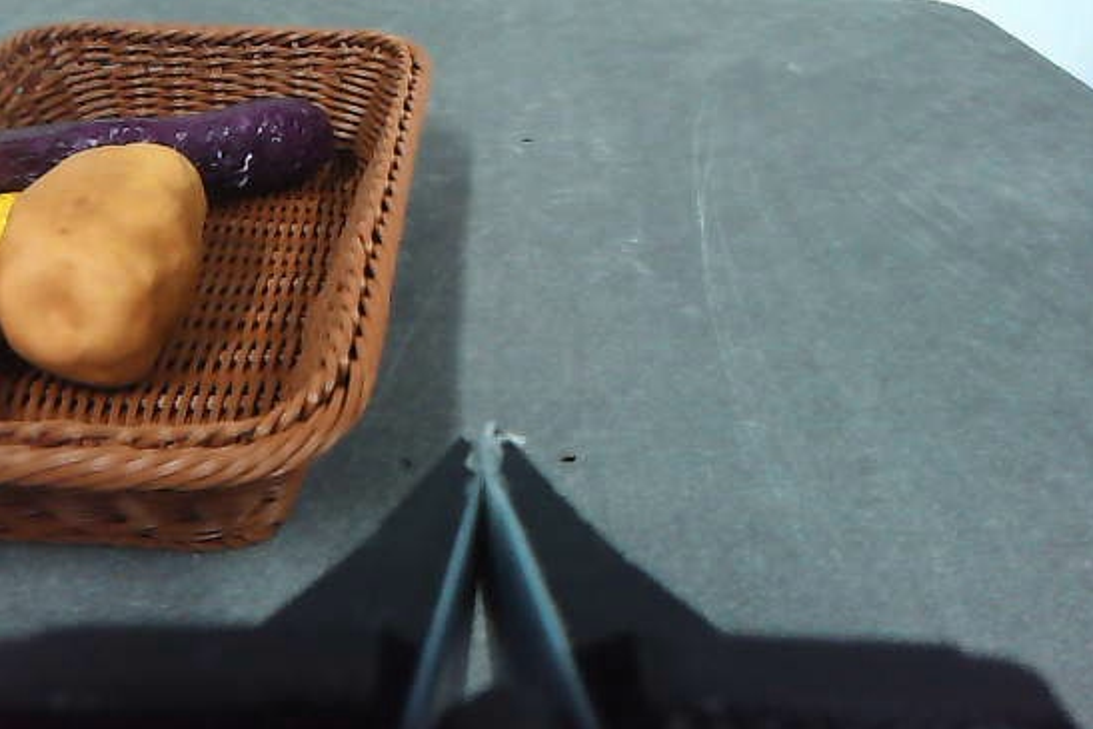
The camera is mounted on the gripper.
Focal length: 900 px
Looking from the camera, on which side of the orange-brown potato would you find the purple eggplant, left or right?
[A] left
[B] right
B
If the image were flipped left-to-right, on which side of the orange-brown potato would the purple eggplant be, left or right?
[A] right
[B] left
B
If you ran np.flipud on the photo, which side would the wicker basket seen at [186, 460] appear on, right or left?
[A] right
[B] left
B
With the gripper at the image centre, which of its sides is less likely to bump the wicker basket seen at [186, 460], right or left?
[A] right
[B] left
A
